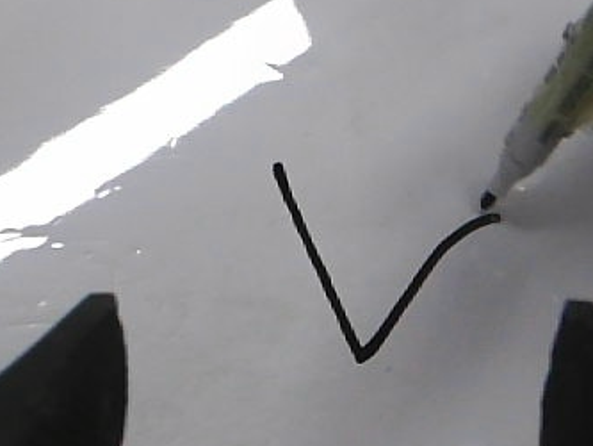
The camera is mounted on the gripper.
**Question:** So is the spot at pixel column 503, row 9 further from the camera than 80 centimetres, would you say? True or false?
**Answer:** false

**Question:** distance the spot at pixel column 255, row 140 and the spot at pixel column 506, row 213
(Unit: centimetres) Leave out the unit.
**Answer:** 9.0

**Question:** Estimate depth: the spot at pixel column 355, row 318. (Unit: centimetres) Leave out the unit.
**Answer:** 27.9

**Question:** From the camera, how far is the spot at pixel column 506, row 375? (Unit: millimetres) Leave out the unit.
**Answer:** 280

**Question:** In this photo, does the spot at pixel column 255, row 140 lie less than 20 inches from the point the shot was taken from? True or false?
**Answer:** true

